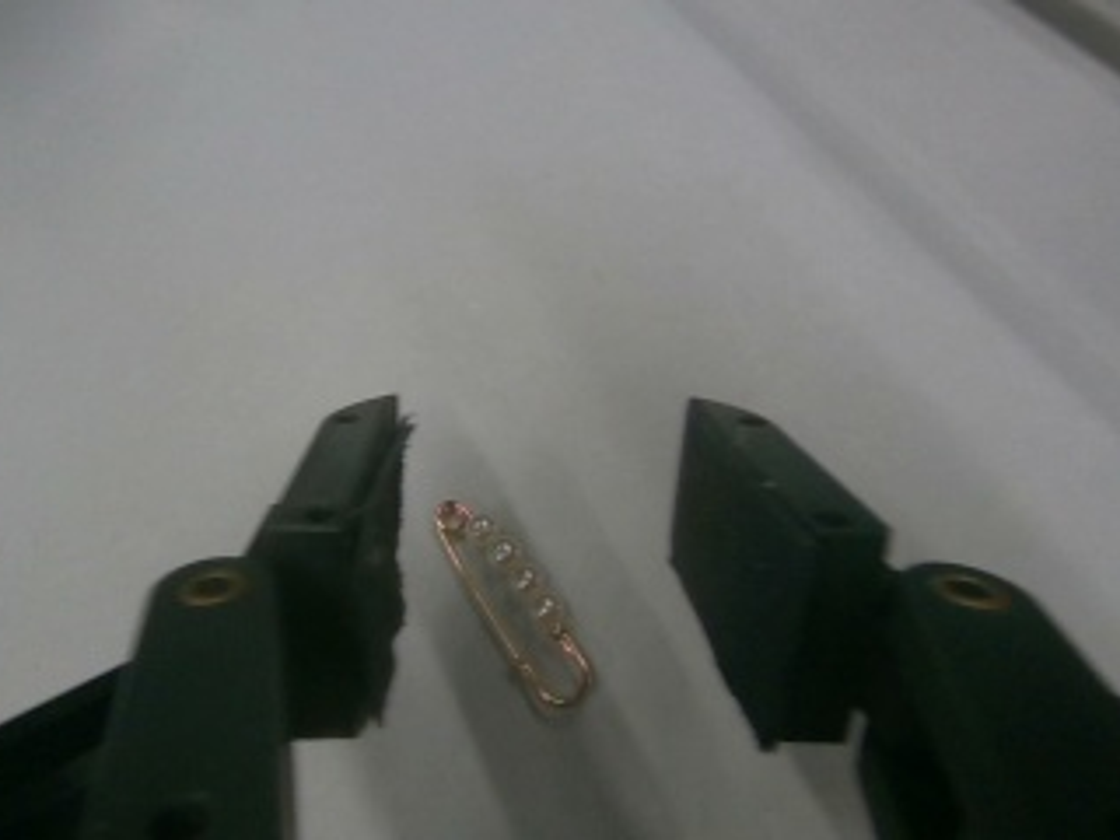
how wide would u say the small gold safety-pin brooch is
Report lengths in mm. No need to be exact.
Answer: 13 millimetres
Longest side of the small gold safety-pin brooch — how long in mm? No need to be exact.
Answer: 38 millimetres
